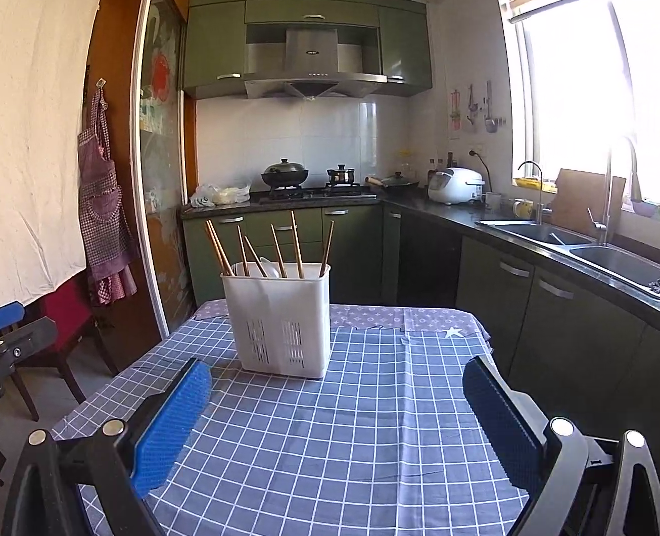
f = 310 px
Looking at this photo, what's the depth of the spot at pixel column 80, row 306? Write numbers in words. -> one hundred sixteen centimetres
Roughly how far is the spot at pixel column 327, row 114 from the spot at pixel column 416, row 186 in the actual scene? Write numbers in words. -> ninety centimetres
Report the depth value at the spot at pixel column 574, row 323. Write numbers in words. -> sixty-one centimetres
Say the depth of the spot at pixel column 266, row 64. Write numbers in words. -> one hundred ninety-nine centimetres
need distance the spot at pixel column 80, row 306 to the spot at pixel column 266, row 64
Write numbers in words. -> two hundred seven centimetres
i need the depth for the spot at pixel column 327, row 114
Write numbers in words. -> two hundred twenty-four centimetres
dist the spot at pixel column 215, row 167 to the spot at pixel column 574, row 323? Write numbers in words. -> two hundred thirty-six centimetres
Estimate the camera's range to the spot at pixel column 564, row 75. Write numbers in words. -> one hundred centimetres
